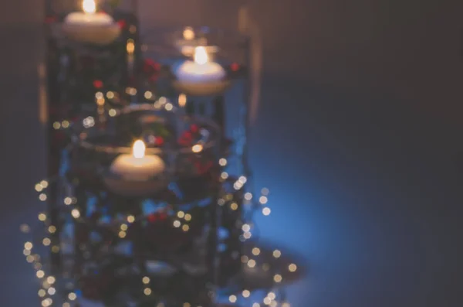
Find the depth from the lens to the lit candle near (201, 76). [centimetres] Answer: Around 91 cm.
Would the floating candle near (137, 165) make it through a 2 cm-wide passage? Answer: No.
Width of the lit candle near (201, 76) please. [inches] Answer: Around 2 in.
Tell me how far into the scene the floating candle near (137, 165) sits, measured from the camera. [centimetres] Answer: Around 74 cm.
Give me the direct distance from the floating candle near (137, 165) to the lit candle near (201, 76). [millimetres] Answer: Around 188 mm.
